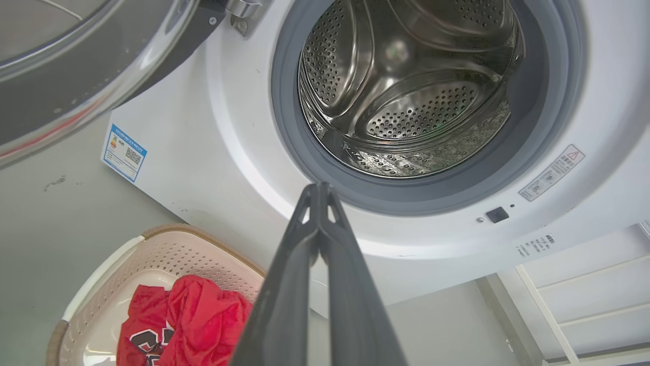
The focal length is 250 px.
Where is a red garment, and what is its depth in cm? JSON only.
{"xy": [197, 313], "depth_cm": 36.1}
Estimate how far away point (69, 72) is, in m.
0.15
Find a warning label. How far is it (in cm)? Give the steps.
Location: (572, 156)
Edges: (526, 198), (578, 150)
Apparent size = √((578 − 526)² + (198 − 150)²) = 71 px
Actual size ≈ 8.0 cm
Distance from the camera = focal length × actual size ÷ apparent size = 250 × 8.0 ÷ 71 = 28.2 cm
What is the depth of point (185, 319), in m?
0.36
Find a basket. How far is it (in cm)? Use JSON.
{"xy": [174, 252], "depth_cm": 41.8}
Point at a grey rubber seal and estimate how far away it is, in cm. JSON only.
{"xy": [545, 84], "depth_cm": 25.2}
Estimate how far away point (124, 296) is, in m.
0.40
